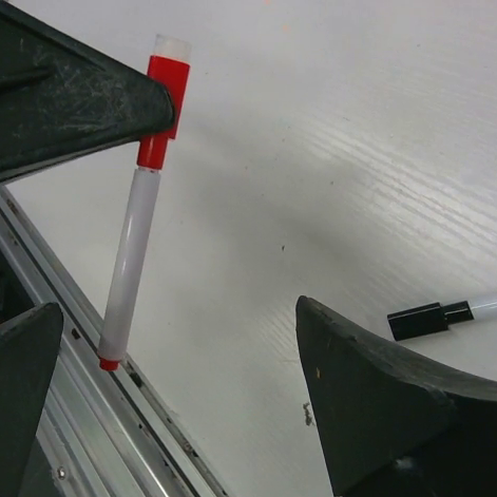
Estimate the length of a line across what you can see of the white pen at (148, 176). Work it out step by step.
Physical size ~ 11.2 cm
Opposite edges: (112, 370), (174, 39)
Size in the image = sqrt((174 - 112)**2 + (370 - 39)**2) = 337 px
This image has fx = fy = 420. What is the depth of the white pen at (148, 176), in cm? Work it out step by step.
Distance from the camera = focal length * physical size / size in the image = 420 * 11.2 / 337 = 14.0 cm
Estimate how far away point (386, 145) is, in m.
0.213
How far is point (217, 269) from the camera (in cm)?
26.9
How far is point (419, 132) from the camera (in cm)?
20.4
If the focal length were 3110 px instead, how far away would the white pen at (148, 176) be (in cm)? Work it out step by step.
Distance from the camera = focal length * physical size / size in the image = 3110 * 11.2 / 337 = 103.4 cm
